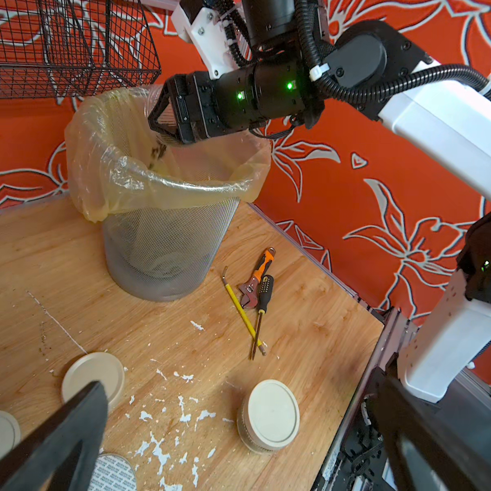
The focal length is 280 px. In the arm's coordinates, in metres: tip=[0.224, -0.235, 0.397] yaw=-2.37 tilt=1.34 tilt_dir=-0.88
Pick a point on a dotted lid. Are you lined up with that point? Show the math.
Dotted lid: pixel (114, 471)
Going straight down, the gripper lands: below the image
Error right in the image ≈ -0.043 m
Error up in the image ≈ 0.043 m
Image right, in the arm's axes = (cos(yaw), sin(yaw)) = (cos(-2.37), sin(-2.37)) = (-0.717, -0.697)
Image up, in the arm's axes = (-sin(yaw), cos(yaw)) = (0.697, -0.717)
Move = error right × image right + error up × image up = -0.043 × (-0.717, -0.697) + 0.043 × (0.697, -0.717) = (0.061, -0.001) m
Target = tip + move = (0.224, -0.235) + (0.061, -0.001) = (0.285, -0.236) m
Distance to move = √(0.061² + (-0.001)²) = 0.061 m
Lined up (within 0.02 m)? 0.061 ≥ 0.02, so no
